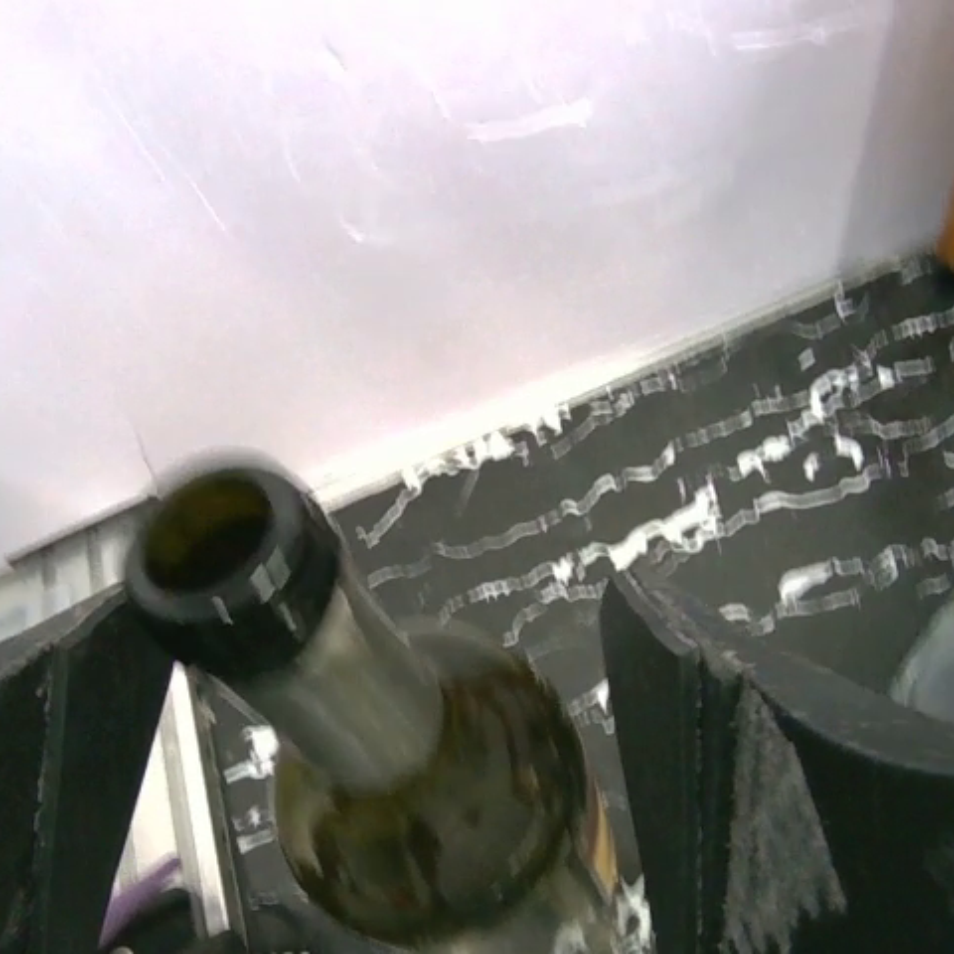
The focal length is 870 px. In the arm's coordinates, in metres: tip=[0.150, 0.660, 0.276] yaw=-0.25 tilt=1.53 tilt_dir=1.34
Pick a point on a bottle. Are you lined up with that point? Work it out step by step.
Bottle: pixel (444, 833)
Spot straight below the gripper: (441, 674)
Offset right in the picture ≈ -0.003 m
Offset up in the picture ≈ -0.029 m
Picture right, in the arm's axes = (cos(yaw), sin(yaw)) = (cos(-0.25), sin(-0.25)) = (0.969, -0.247)
Picture up, in the arm's axes = (-sin(yaw), cos(yaw)) = (0.247, 0.969)
Move = offset right · picture right + offset up · picture up = -0.003 · (0.969, -0.247) + (-0.029) · (0.247, 0.969) = (-0.010, -0.027) m
Target = tip + move = (0.150, 0.660) + (-0.010, -0.027) = (0.140, 0.633) m
Length of the move = √((-0.010)² + (-0.027)²) = 0.029 m
Lined up (within 0.02 m)? 0.029 ≥ 0.02, so no
